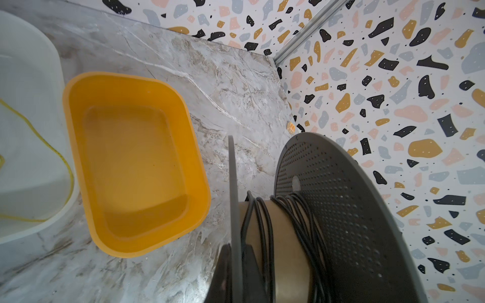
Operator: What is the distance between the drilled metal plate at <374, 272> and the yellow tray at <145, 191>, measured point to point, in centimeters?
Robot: 31.2 cm
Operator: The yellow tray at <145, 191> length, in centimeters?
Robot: 24.4 cm
